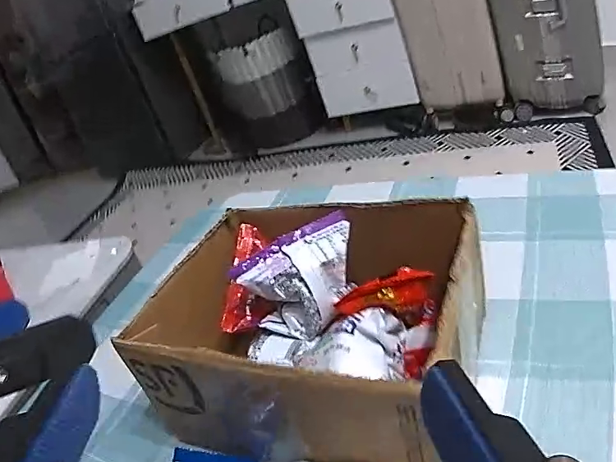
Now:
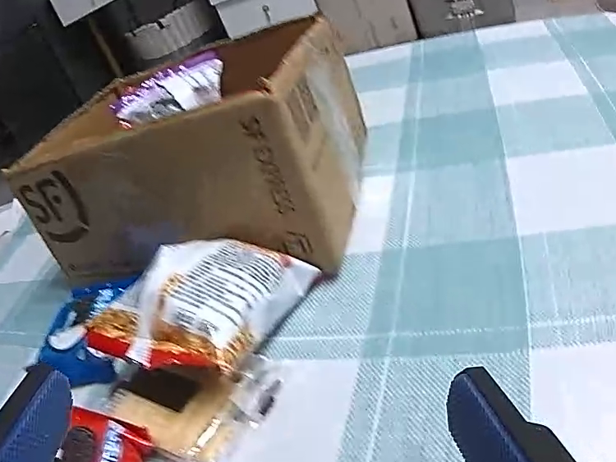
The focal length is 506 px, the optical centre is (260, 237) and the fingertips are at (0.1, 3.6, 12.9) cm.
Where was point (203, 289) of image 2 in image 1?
out of view
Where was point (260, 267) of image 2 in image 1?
out of view
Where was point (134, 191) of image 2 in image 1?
[261, 406]
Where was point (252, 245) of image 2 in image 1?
out of view
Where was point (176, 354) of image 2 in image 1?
out of view
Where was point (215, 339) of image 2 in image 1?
out of view
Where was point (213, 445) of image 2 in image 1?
out of view
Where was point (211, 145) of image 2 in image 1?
[356, 404]
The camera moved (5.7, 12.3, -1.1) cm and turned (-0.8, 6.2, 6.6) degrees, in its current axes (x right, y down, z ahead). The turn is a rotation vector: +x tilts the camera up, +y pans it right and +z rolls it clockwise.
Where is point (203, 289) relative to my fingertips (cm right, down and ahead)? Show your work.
In image 1: out of view, so can't triangulate
Depth ≈ 23.2 cm
Right of the camera = (x - centre x) * depth / focal length = (203 - 260) * 23.2 / 506 = -2.6 cm
Down from the camera = (y - centre y) * depth / focal length = (289 - 237) * 23.2 / 506 = 2.4 cm
From the fingertips = (right, down, depth) - fingertips = (-2.6, 2.4, 23.2) - (0.1, 3.6, 12.9) = (-2.7, -1.2, 10.3) cm
Between the fingers? no
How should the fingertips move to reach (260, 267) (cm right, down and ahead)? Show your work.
In image 1: out of view, so can't triangulate
Depth ≈ 25.6 cm
Right of the camera = (x - centre x) * depth / focal length = (260 - 260) * 25.6 / 506 = 0.0 cm
Down from the camera = (y - centre y) * depth / focal length = (267 - 237) * 25.6 / 506 = 1.5 cm
From the fingertips = (right, down, depth) - fingertips = (0.0, 1.5, 25.6) - (0.1, 3.6, 12.9) = (-0.1, -2.1, 12.7) cm
Between the fingers? no
